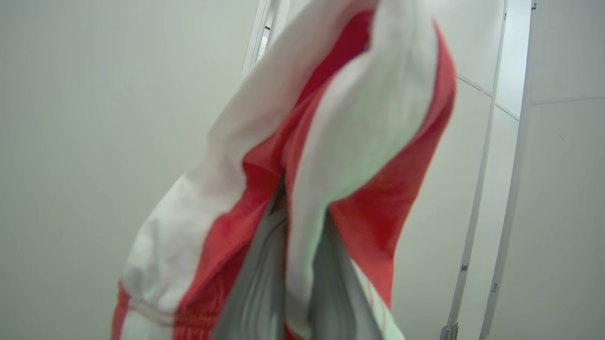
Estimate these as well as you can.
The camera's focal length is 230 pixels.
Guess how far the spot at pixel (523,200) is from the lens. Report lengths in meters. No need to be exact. Around 0.89 m
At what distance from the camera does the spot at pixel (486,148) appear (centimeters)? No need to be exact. Around 96 cm
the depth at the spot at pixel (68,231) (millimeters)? Around 462 mm
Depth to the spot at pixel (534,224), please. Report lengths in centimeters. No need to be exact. Around 83 cm
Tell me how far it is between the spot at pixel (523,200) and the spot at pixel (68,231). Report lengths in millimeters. Around 1437 mm
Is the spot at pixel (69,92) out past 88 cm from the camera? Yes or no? No
